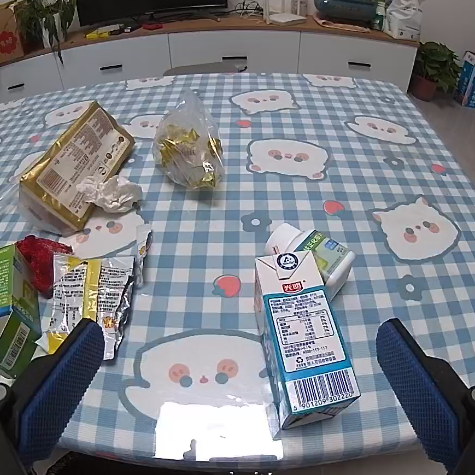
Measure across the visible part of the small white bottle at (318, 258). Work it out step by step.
True size: about 7.1 cm
Edges: (275, 229), (346, 278)
Apparent size = sqrt((346 - 275)^2 + (278 - 229)^2) = 86 px
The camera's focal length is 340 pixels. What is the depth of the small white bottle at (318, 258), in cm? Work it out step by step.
Distance from the camera = focal length * true size / apparent size = 340 * 7.1 / 86 = 28.1 cm
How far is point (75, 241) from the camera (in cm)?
32.2
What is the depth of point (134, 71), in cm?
137.7
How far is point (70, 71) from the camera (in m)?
1.336
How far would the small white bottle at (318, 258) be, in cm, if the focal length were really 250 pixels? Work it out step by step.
Distance from the camera = focal length * true size / apparent size = 250 * 7.1 / 86 = 20.6 cm
